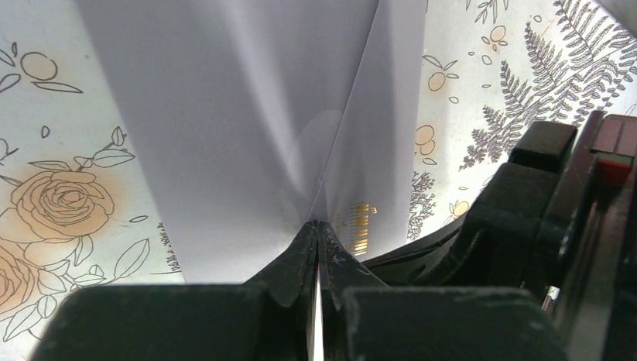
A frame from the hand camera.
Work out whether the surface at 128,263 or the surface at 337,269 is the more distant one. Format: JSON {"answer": "surface at 128,263"}
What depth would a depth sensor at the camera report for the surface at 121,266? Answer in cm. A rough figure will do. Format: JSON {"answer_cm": 13}
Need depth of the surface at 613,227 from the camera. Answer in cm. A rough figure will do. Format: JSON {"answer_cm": 6}
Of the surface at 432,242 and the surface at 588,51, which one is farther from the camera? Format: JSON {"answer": "surface at 588,51"}
